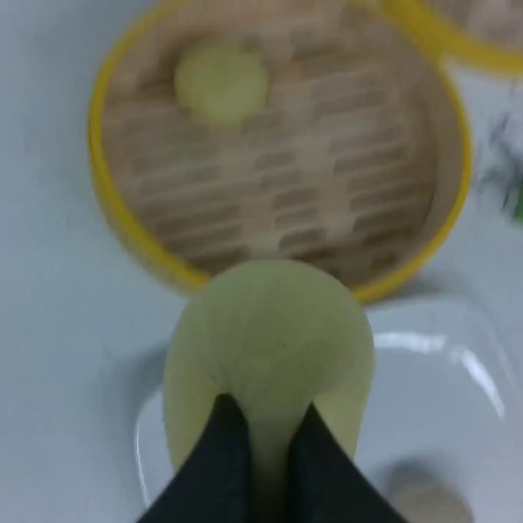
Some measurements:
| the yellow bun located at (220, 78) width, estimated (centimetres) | 5.9 |
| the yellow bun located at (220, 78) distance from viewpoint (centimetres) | 41.0 |
